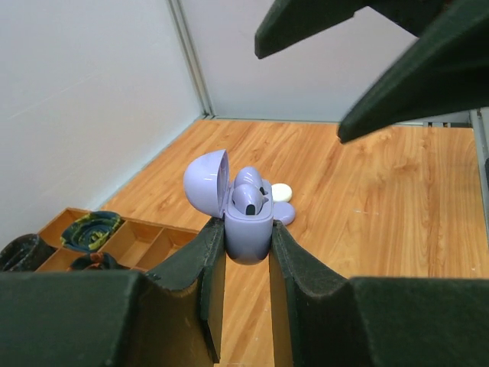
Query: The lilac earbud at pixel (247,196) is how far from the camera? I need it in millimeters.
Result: 122 millimeters.
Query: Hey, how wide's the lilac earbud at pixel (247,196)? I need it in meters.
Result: 0.013 meters.
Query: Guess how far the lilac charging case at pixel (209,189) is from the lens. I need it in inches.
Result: 4.6 inches.
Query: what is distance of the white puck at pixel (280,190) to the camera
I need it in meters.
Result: 0.549 meters.
